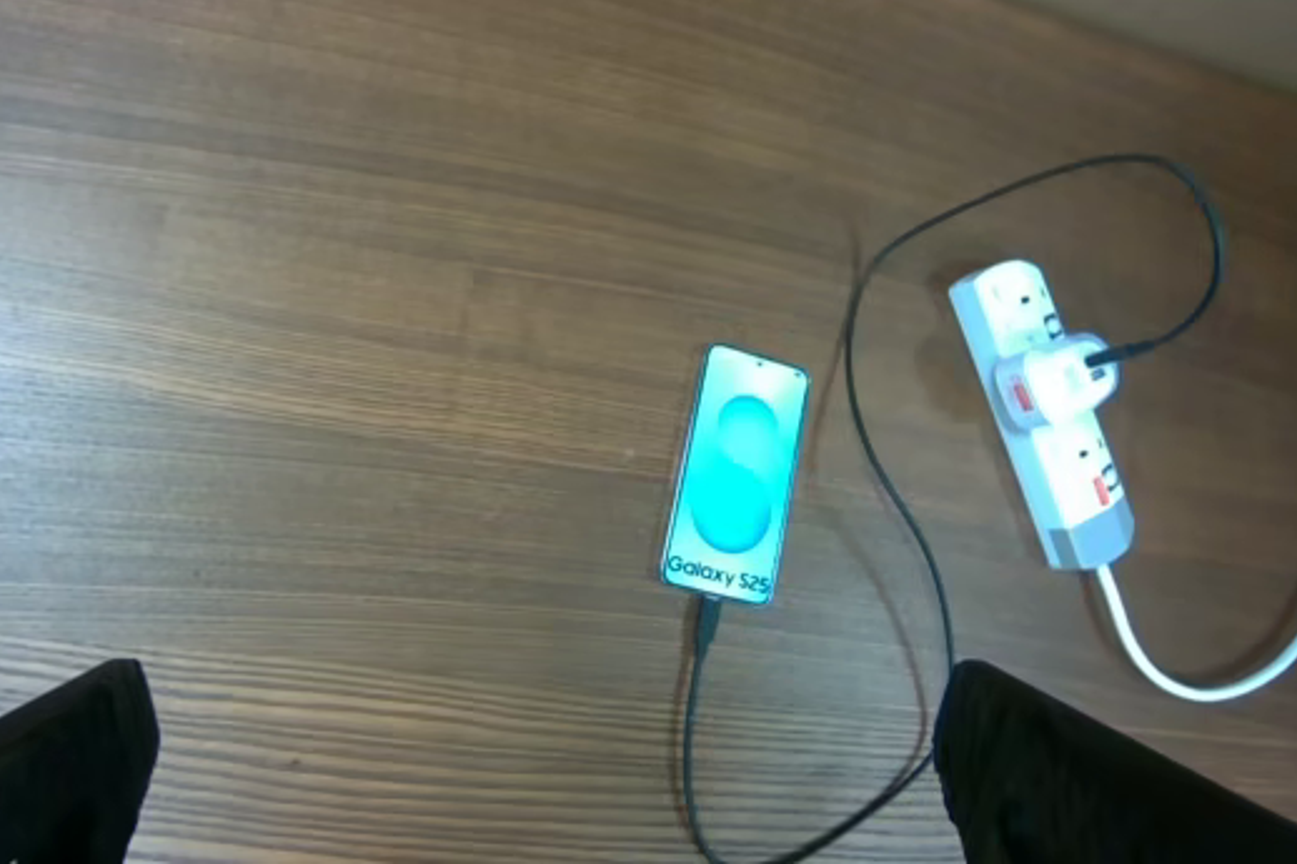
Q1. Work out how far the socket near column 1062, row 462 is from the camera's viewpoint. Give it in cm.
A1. The depth is 52.5 cm.

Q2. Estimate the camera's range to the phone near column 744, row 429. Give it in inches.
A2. Its depth is about 19.2 in.

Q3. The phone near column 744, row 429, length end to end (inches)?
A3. Around 5.6 in long.

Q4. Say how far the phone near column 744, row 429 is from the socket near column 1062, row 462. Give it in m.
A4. My estimate is 0.221 m.

